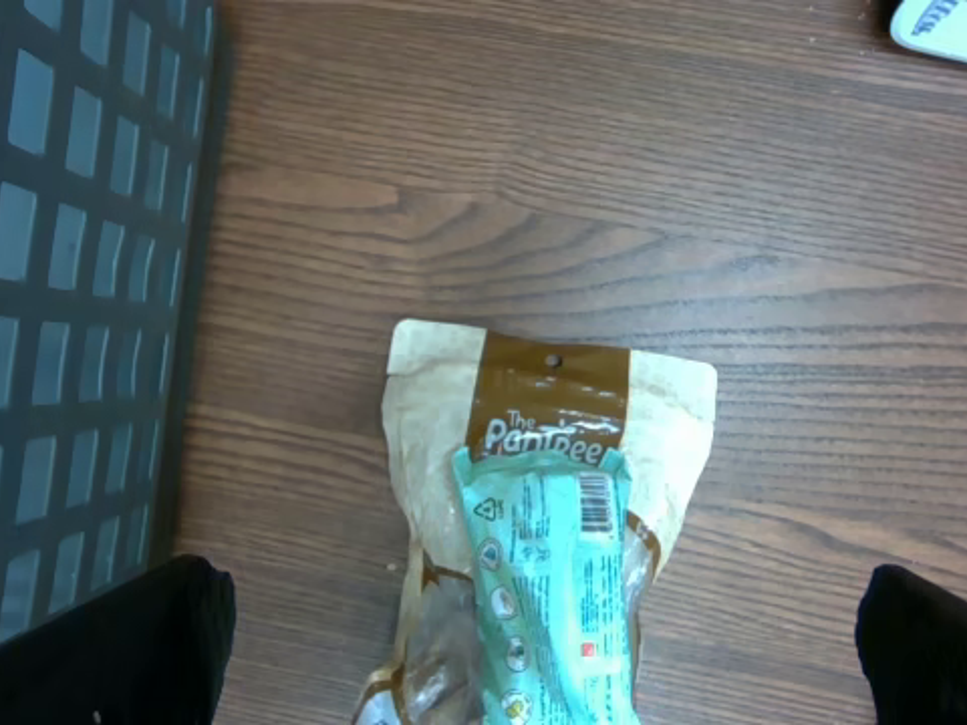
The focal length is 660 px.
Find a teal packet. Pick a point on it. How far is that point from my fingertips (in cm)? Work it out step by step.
Where the fingertips would meet: at (531, 595), depth ~ 9.5 cm
Teal packet: at (542, 500), depth ~ 26.7 cm
Ahead = object depth - fingertip depth = 26.7 - 9.5 = 17.2 cm
Right of the fingertips ~ 0.3 cm
Down from the fingertips ~ 2.2 cm
Straight-line distance = sqrt(ahead**2 + right**2 + down**2) = sqrt(17.2**2 + 0.3**2 + 2.2**2) = 17.3 cm
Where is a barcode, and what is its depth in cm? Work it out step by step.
Position in the image: (597, 482)
Opposite edges: (594, 472), (598, 534)
Size in the image = sqrt((598 - 594)**2 + (534 - 472)**2) = 62 px
Actual size ~ 2.5 cm
Depth = focal length * actual size / size in the image = 660 * 2.5 / 62 = 26.6 cm
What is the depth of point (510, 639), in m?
0.245
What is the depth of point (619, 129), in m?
0.318
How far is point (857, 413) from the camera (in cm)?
31.3
